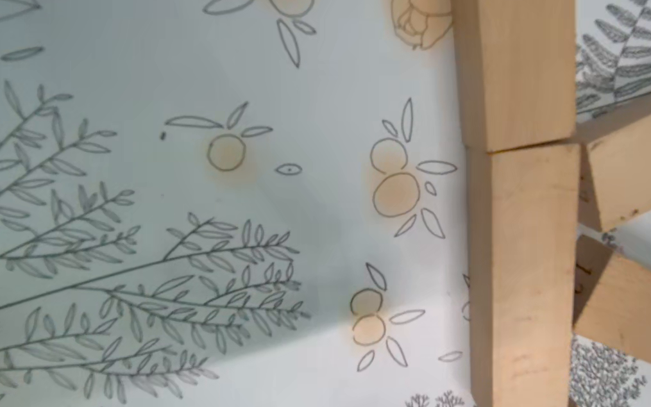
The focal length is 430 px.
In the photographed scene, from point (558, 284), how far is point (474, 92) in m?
0.053

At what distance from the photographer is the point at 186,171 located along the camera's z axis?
105 mm

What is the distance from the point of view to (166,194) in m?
0.106

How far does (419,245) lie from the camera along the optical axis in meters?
0.116

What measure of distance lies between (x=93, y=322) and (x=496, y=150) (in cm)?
10.3

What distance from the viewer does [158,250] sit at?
4.29 inches

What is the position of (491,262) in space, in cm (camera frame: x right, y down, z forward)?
(4.2, 1.4, 10.4)

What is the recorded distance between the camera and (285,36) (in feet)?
0.327

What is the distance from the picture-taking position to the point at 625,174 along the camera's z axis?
10.2 centimetres

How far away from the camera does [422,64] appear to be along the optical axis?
104 mm

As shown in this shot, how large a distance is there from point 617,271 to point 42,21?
146mm

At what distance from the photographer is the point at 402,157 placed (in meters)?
0.109

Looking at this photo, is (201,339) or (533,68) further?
(201,339)

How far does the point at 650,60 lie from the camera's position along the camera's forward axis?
0.362ft

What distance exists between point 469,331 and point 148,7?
0.113 m

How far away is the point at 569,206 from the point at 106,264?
112 mm

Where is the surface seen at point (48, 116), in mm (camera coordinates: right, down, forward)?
(-57, -17, 100)

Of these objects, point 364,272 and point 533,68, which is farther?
point 364,272

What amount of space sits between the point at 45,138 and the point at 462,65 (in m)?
0.094

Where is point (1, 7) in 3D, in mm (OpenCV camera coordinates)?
(-62, -36, 94)
